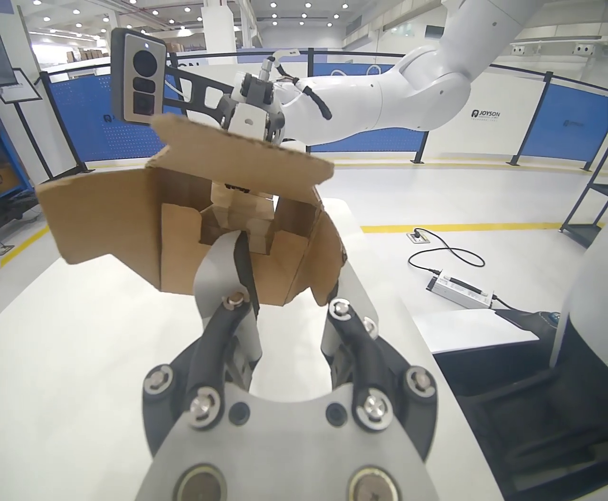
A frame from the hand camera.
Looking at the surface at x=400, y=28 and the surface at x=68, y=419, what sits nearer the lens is the surface at x=68, y=419.
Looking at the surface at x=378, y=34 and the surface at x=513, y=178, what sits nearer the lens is the surface at x=513, y=178.
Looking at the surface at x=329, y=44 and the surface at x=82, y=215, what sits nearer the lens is the surface at x=82, y=215.
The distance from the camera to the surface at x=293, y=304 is 0.33 meters.
